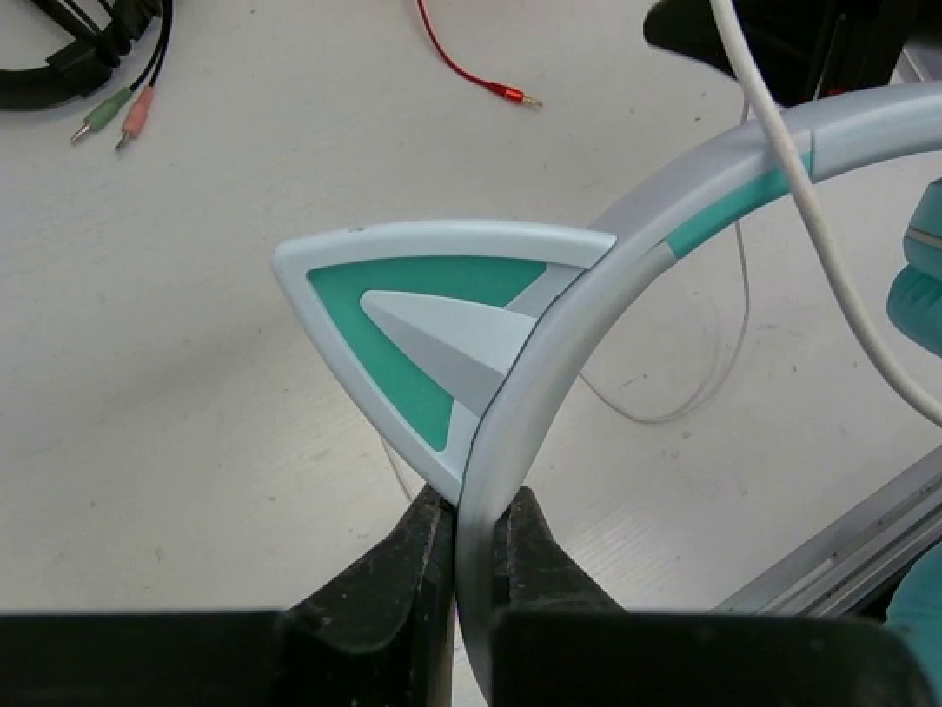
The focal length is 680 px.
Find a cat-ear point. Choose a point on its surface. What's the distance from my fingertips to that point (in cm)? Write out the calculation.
Where the fingertips would meet: pixel (483, 500), depth: about 14.9 cm
Cat-ear point: pixel (421, 313), depth: about 10.9 cm
Ahead = object depth - fingertip depth = 10.9 - 14.9 = -4.0 cm
Right of the fingertips: about -0.9 cm
Down from the fingertips: about -3.4 cm
Straight-line distance = sqrt(ahead^2 + right^2 + down^2) = sqrt((-4.0)^2 + (-0.9)^2 + (-3.4)^2) = 5.3 cm
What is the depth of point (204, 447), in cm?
39.2
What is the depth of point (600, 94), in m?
0.485
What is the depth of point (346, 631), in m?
0.071
